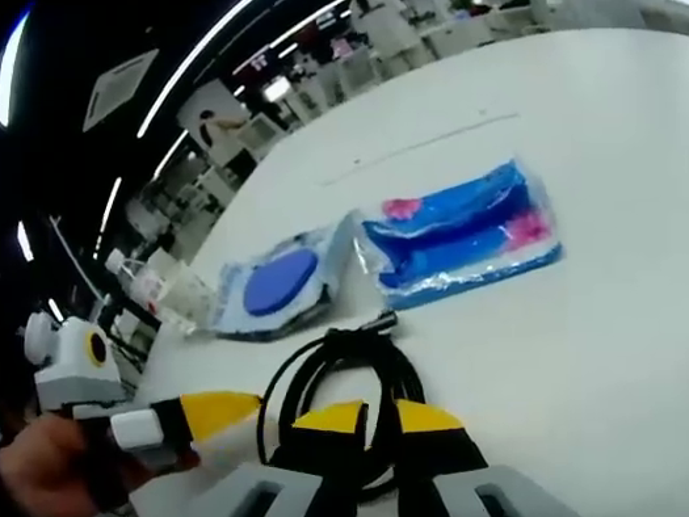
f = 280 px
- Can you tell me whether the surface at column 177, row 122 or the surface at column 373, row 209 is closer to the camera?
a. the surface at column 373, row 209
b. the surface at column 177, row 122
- a. the surface at column 373, row 209
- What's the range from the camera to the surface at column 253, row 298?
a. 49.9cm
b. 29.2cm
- b. 29.2cm
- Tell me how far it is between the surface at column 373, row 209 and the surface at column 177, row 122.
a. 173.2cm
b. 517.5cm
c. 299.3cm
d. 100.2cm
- b. 517.5cm
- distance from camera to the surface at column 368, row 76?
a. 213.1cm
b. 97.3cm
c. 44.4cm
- a. 213.1cm
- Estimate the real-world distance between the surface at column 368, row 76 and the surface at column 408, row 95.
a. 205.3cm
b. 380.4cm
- a. 205.3cm
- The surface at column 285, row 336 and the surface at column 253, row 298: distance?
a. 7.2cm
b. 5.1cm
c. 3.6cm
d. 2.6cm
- a. 7.2cm
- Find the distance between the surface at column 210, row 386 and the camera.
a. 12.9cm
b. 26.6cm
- b. 26.6cm
